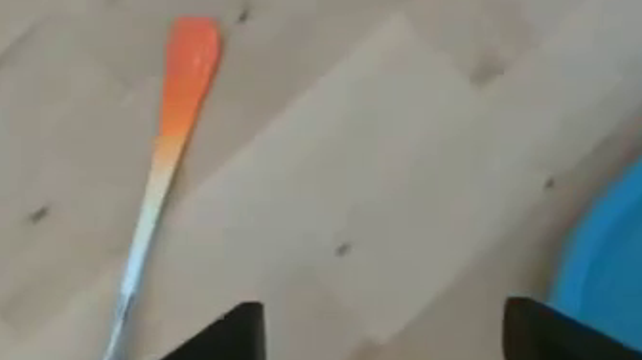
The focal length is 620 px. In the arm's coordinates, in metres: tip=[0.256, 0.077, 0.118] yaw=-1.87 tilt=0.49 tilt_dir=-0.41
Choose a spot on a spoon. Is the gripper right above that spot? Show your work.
Spoon: at (194, 45)
Spot straight below the gripper: (330, 310)
Offset right in the picture ≈ -0.054 m
Offset up in the picture ≈ 0.105 m
Picture right, in the arm's axes = (cos(yaw), sin(yaw)) = (cos(-1.87), sin(-1.87)) = (-0.295, -0.956)
Picture up, in the arm's axes = (-sin(yaw), cos(yaw)) = (0.956, -0.295)
Move = offset right × picture right + offset up × picture up = -0.054 × (-0.295, -0.956) + 0.105 × (0.956, -0.295) = (0.116, 0.021) m
Target = tip + move = (0.256, 0.077) + (0.116, 0.021) = (0.372, 0.098) m
Distance to move = √(0.116² + 0.021²) = 0.118 m
Lined up (within 0.02 m)? 0.118 ≥ 0.02, so no
